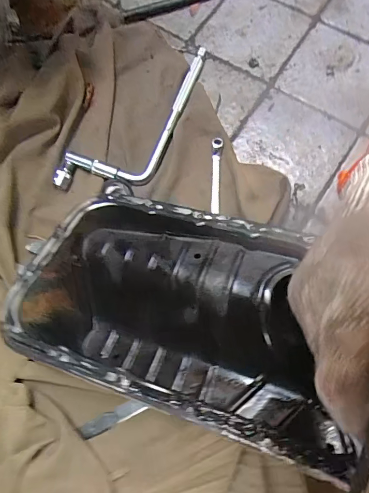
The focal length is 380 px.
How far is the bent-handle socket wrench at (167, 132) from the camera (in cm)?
56.5
